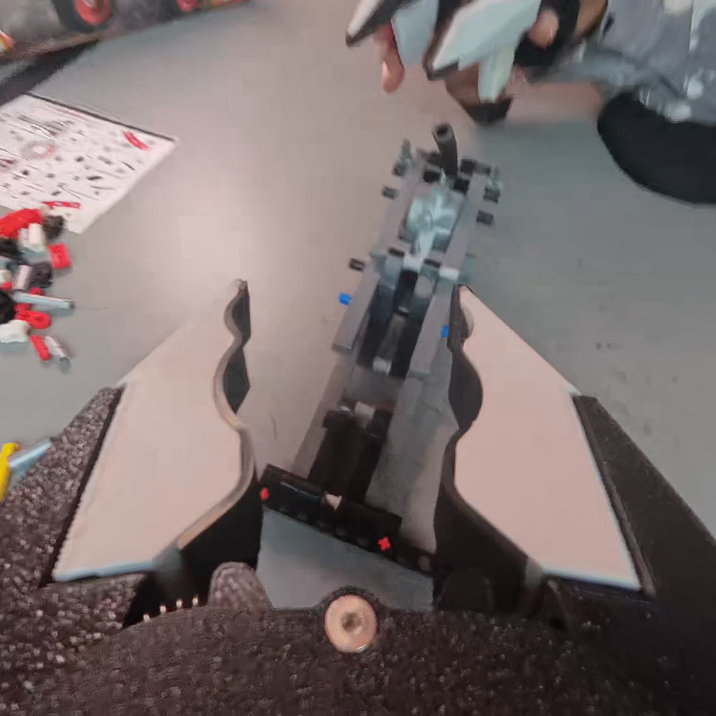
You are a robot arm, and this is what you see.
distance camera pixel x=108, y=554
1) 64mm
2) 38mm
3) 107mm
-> 1)
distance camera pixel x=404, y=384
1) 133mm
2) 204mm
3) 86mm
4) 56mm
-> 2)
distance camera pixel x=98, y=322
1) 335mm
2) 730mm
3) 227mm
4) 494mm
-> 3)
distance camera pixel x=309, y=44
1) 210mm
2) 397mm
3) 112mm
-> 2)
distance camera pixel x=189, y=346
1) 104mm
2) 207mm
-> 1)
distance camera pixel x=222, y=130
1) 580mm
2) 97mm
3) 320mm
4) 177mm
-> 3)
